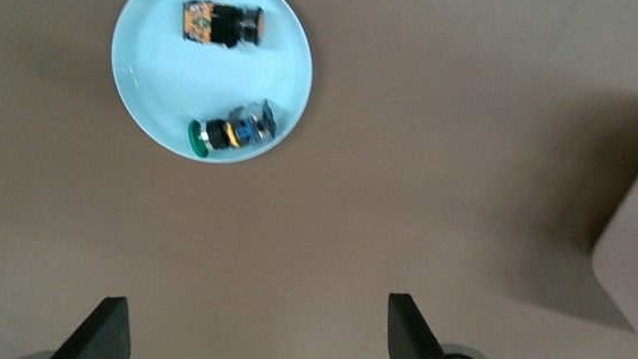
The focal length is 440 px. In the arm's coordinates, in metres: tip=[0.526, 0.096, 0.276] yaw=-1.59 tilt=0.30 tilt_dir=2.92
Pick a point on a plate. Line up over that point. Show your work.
Plate: at (173, 80)
Where the gripper would land: (294, 96)
Offset right in the picture ≈ -0.117 m
Offset up in the picture ≈ 0.014 m
Picture right, in the arm's axes = (cos(yaw), sin(yaw)) = (cos(-1.59), sin(-1.59)) = (-0.019, -1.000)
Picture up, in the arm's axes = (-sin(yaw), cos(yaw)) = (1.000, -0.019)
Move = offset right × picture right + offset up × picture up = -0.117 × (-0.019, -1.000) + 0.014 × (1.000, -0.019) = (0.016, 0.117) m
Goal = tip + move = (0.526, 0.096) + (0.016, 0.117) = (0.542, 0.213) m
Length of the move = √(0.016² + 0.117²) = 0.118 m
Lined up before moving (within 0.02 m)? 0.118 ≥ 0.02, so no
